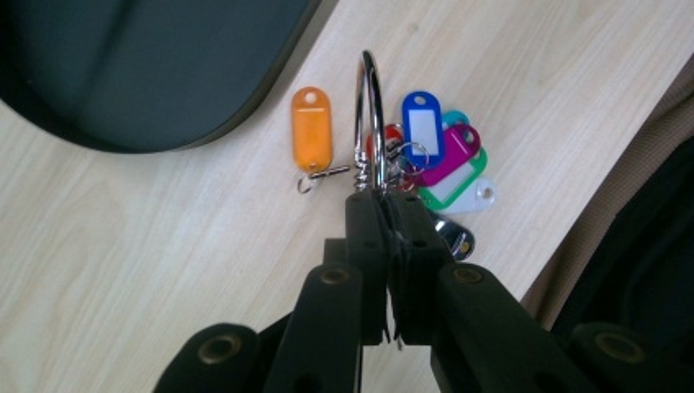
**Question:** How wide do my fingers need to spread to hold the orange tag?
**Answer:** 2.2 cm or so.

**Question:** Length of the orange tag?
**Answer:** Roughly 4.8 cm.

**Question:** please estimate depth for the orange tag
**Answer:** 20.1 cm from the camera.

